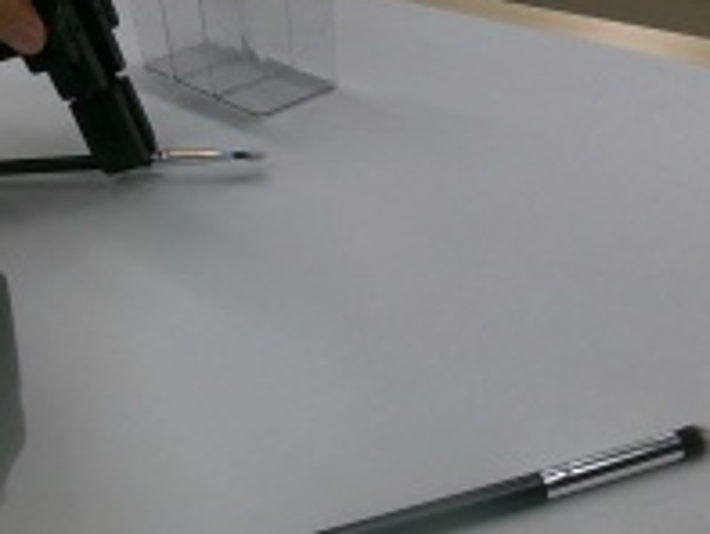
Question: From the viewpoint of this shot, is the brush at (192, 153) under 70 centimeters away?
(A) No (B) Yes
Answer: B

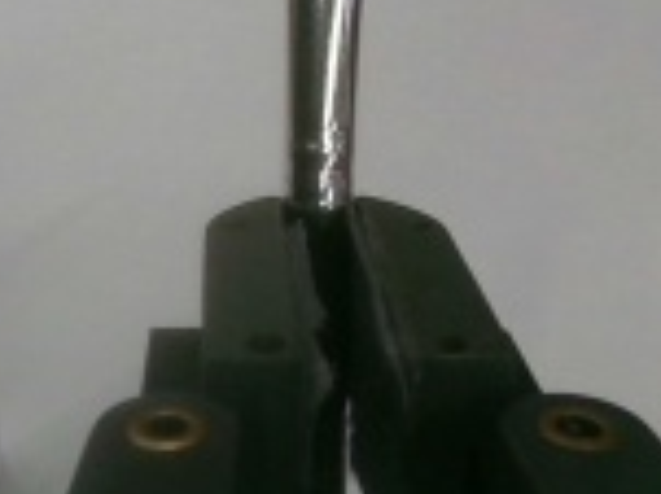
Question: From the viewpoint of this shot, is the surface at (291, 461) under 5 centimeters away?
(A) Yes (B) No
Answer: B

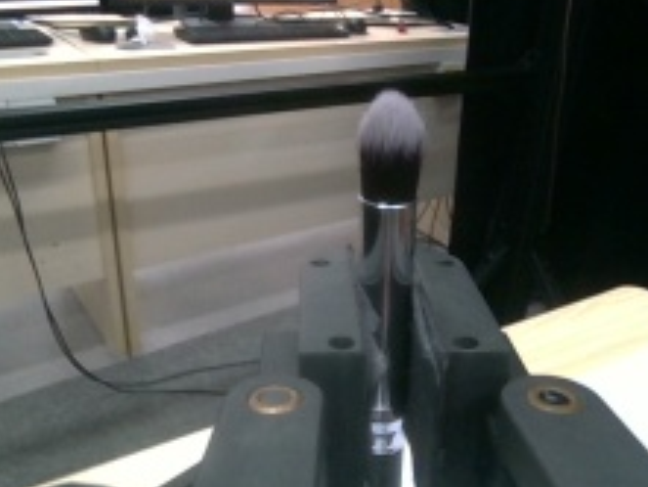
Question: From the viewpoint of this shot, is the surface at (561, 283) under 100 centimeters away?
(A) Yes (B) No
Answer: B

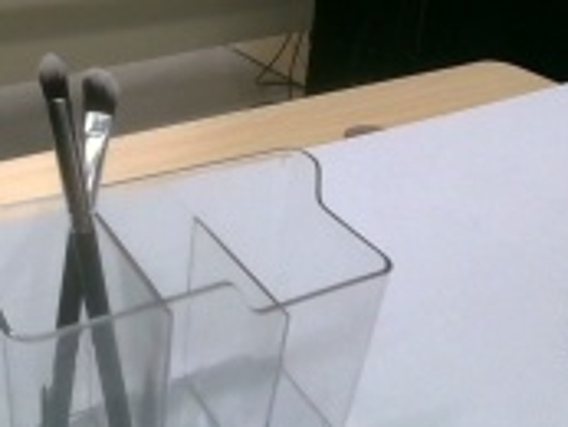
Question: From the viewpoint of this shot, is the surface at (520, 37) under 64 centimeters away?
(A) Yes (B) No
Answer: B

